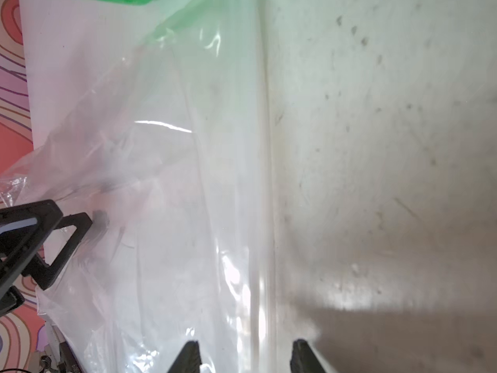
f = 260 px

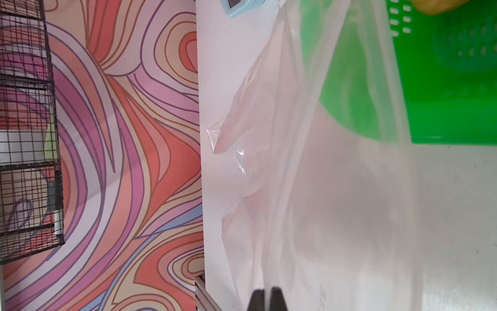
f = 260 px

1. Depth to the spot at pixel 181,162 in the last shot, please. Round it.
About 26 inches
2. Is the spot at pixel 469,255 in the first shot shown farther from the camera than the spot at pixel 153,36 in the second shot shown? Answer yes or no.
No
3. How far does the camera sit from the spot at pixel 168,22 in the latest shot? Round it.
About 25 inches
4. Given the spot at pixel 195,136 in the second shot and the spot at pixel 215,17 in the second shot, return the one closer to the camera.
The spot at pixel 215,17 in the second shot
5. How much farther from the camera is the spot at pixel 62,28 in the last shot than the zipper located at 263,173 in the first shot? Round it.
17 inches
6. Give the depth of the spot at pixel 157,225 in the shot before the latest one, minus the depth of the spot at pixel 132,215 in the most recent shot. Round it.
-17 inches
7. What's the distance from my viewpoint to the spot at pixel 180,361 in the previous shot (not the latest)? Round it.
About 3 inches
